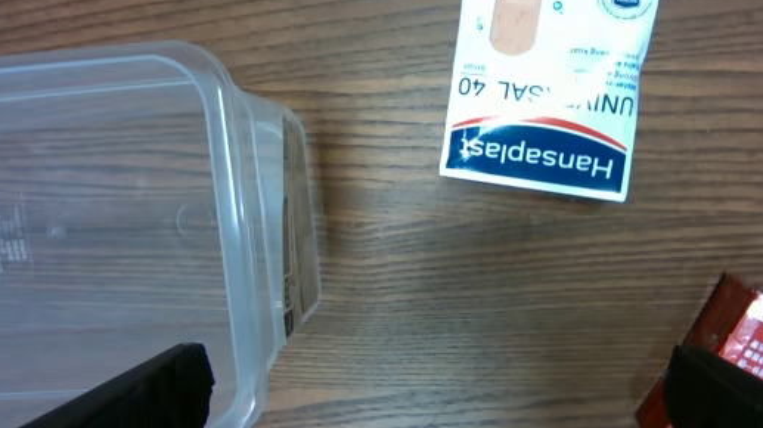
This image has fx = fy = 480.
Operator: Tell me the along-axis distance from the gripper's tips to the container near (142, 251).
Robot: 15.5 cm.
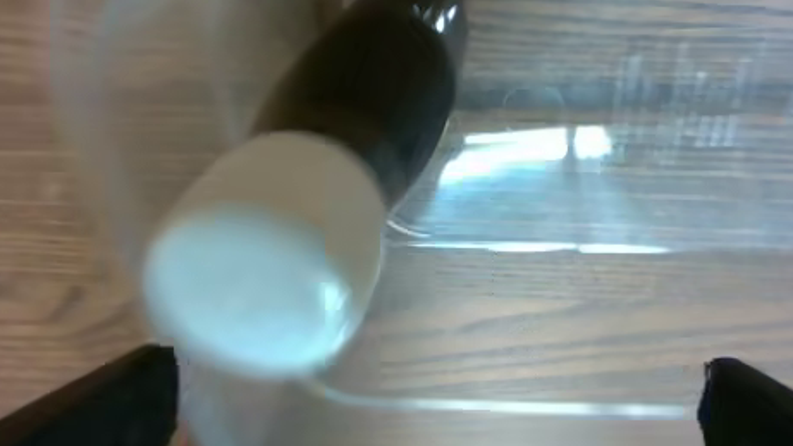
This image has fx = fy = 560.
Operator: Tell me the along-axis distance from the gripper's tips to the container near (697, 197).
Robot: 9.9 cm.
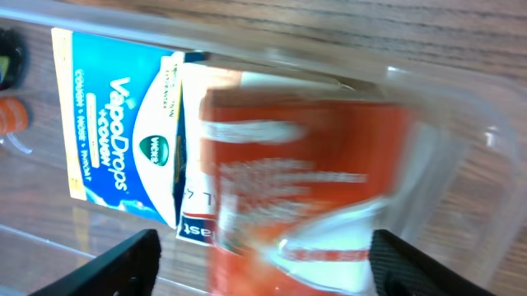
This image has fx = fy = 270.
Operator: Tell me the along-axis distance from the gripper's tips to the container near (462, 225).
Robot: 6.2 cm.
